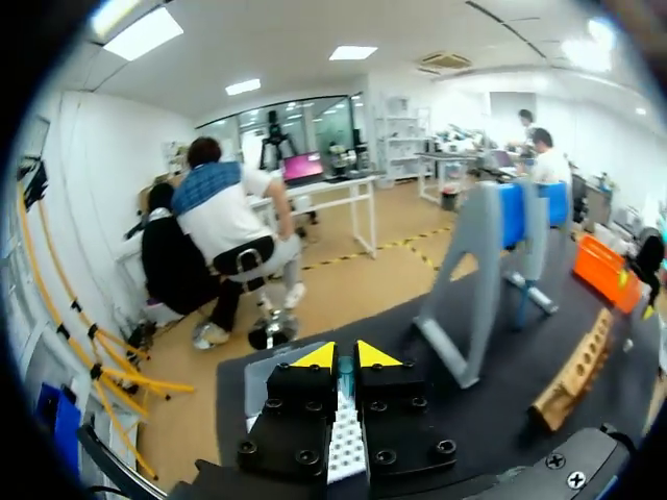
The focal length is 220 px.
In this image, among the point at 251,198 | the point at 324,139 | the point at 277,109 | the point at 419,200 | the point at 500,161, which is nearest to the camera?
the point at 251,198

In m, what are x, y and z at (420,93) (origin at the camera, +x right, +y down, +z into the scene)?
(1.722, -3.819, 3.750)

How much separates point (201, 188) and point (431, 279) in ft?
5.39

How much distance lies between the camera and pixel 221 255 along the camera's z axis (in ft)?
2.77

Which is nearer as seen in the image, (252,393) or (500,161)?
(252,393)

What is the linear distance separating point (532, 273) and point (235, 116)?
5917mm

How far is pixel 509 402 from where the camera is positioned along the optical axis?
211 millimetres

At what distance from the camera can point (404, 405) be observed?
2.67 inches

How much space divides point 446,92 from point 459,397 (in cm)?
612.2

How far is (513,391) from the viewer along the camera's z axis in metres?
0.22

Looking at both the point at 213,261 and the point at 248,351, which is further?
the point at 248,351

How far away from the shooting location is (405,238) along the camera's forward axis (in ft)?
7.48

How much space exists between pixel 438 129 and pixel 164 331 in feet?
19.98

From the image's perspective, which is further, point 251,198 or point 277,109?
point 277,109

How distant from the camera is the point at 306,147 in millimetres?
5009

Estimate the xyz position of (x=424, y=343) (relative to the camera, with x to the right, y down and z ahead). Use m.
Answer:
(0.138, 0.143, 0.347)

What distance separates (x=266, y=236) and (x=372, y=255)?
1.25m

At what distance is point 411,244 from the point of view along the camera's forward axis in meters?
2.17

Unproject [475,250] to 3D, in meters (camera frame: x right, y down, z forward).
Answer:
(0.141, -0.011, 0.209)

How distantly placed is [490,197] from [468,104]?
647.8 cm

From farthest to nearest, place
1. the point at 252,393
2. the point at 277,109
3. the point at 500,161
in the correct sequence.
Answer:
the point at 277,109 > the point at 500,161 > the point at 252,393

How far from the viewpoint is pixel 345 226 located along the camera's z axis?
8.944 feet

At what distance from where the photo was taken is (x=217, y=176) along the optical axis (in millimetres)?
821
